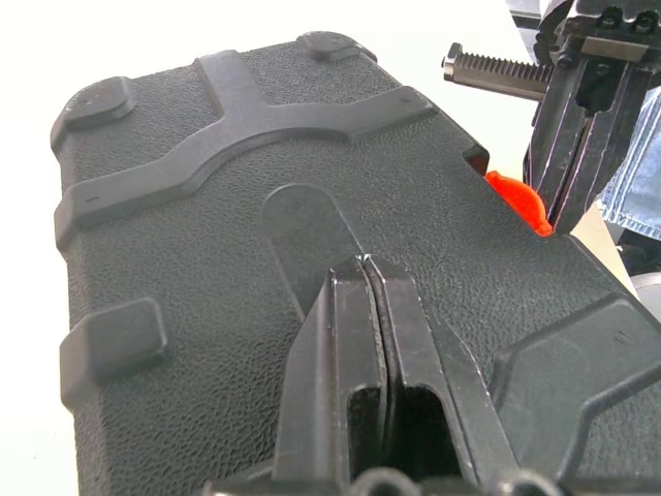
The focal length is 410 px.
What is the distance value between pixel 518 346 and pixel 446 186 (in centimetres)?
5.8

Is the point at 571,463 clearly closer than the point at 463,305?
Yes

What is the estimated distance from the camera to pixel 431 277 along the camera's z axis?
0.116 meters

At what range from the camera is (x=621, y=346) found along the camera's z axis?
10.1cm

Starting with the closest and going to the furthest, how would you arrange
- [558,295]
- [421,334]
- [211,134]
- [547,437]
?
1. [421,334]
2. [547,437]
3. [558,295]
4. [211,134]

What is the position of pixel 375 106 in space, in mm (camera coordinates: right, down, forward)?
(17, -57, 160)

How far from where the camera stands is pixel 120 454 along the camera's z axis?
3.60 inches

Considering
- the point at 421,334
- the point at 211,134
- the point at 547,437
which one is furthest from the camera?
the point at 211,134

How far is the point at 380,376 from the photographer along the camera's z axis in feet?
0.199

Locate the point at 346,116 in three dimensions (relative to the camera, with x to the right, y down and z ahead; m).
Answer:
(0.006, -0.052, 0.157)

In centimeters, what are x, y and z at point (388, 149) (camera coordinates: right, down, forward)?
(2.1, -3.7, 14.8)

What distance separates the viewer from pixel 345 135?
15.0 cm

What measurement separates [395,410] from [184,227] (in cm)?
9.1

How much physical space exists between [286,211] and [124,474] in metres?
0.080

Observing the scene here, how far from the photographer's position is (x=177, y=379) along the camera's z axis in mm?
101

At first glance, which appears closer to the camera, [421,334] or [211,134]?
[421,334]

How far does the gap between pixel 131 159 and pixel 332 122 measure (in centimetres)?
7.5

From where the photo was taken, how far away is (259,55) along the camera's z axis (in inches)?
7.21

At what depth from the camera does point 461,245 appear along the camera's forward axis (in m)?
0.124

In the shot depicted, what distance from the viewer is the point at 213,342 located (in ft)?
0.347

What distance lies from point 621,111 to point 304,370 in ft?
0.429

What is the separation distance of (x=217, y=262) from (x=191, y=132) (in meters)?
0.062
